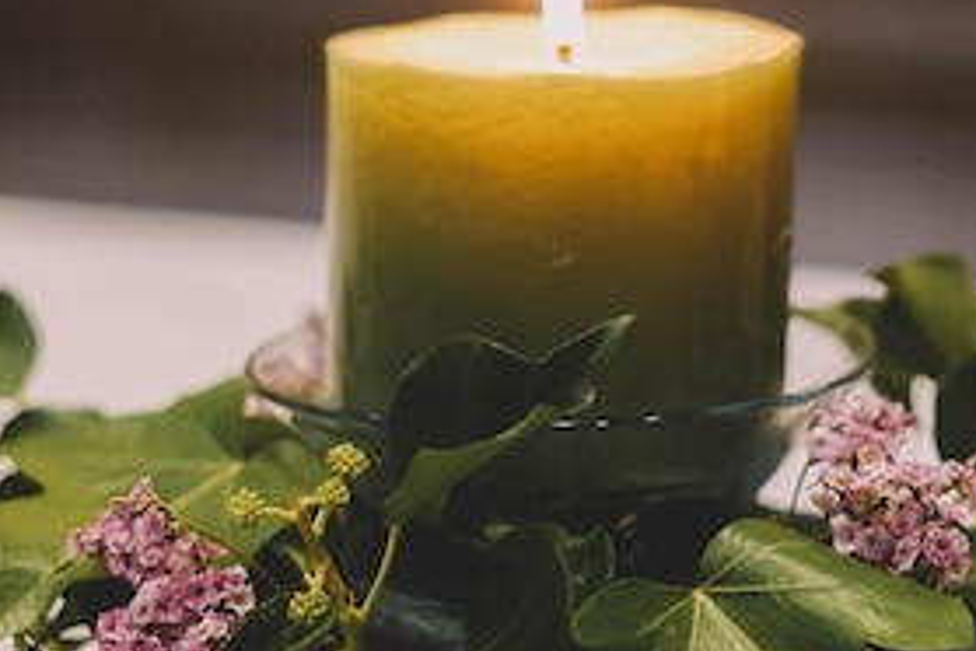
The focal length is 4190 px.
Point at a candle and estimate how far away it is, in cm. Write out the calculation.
Pixel: (564, 187)
Endpoints: (334, 173), (788, 208)
Apparent span = √((788 - 334)² + (208 - 173)²) = 455 px
Real span ≈ 7.2 cm
Depth = focal length × real span / apparent span = 4190 × 7.2 / 455 = 66.3 cm
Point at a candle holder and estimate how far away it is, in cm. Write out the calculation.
Pixel: (592, 442)
Endpoints: (250, 379), (795, 449)
Apparent span = √((795 - 250)² + (449 - 379)²) = 549 px
Real span ≈ 8.7 cm
Depth = focal length × real span / apparent span = 4190 × 8.7 / 549 = 66.4 cm
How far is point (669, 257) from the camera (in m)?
0.66
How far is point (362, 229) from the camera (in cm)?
67.8
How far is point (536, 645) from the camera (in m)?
0.62
